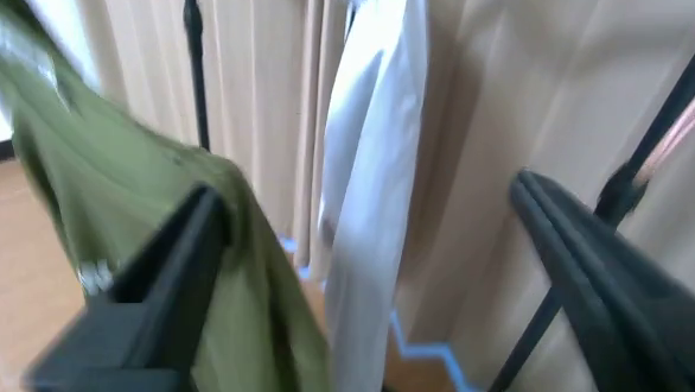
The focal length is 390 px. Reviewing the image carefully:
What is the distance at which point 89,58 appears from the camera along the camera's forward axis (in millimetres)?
1260

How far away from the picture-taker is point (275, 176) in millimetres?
1007

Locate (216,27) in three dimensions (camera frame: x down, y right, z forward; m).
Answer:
(-0.393, -0.306, 0.906)

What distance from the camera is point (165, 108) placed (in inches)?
46.10

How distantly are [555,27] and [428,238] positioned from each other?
1.582 feet

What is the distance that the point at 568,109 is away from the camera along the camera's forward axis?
0.61 m

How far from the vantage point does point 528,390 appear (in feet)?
3.10

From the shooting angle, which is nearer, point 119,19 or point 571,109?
point 571,109

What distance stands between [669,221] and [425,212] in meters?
0.42

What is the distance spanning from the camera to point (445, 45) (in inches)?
25.57

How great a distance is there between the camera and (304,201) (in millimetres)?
1029

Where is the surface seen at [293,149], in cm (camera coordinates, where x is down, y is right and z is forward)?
(-11.5, -13.2, 96.6)

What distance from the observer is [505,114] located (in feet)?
2.16

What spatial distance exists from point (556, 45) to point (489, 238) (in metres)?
0.39

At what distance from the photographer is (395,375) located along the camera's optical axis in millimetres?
1036

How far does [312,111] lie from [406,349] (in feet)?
2.34

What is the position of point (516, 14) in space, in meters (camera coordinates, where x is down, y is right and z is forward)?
(-0.272, 0.255, 0.577)

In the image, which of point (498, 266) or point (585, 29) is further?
point (498, 266)

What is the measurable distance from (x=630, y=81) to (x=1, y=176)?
200.8 centimetres

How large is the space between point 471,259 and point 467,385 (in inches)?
16.14

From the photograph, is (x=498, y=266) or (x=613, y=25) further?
(x=498, y=266)

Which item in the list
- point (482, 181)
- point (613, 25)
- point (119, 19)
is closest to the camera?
point (613, 25)

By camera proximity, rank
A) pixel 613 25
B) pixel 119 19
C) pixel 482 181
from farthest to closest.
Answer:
pixel 119 19 > pixel 482 181 > pixel 613 25
